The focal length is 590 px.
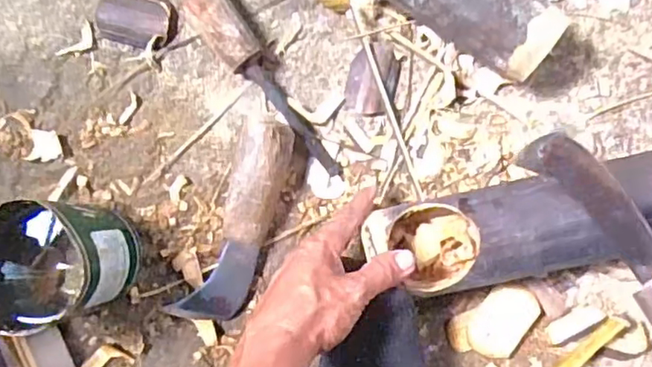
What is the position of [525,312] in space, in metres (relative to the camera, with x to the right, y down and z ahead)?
(0.178, 0.115, 0.523)

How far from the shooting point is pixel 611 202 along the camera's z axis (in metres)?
0.336

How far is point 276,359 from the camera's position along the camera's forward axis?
14.62 inches

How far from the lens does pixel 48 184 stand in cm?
55.6

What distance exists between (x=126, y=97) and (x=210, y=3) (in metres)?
0.122

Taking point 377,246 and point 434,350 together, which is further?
point 434,350

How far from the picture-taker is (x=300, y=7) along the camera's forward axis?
1.816 feet

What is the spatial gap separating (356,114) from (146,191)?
208mm

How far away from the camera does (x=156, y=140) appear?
0.553m

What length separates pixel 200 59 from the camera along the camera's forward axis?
0.557 metres

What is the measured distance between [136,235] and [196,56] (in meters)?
0.177

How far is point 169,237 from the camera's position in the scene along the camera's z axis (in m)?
0.548

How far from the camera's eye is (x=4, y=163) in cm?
55.9

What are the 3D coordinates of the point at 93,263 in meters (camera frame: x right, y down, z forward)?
(-0.182, 0.062, 0.461)

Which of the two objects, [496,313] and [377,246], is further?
[496,313]

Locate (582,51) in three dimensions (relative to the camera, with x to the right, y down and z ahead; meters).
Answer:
(0.238, -0.122, 0.547)

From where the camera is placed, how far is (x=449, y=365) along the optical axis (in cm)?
52.9

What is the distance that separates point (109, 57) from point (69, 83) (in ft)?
0.149

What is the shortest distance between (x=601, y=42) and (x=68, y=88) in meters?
0.499

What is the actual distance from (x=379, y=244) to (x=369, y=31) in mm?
205
